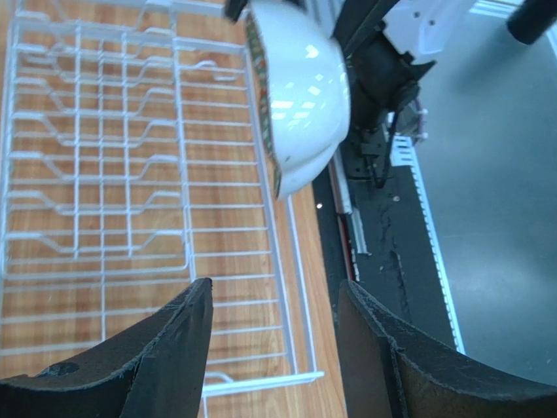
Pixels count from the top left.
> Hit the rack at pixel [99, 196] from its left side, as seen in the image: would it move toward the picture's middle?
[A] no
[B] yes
B
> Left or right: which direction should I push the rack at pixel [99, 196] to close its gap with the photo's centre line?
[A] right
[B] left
A
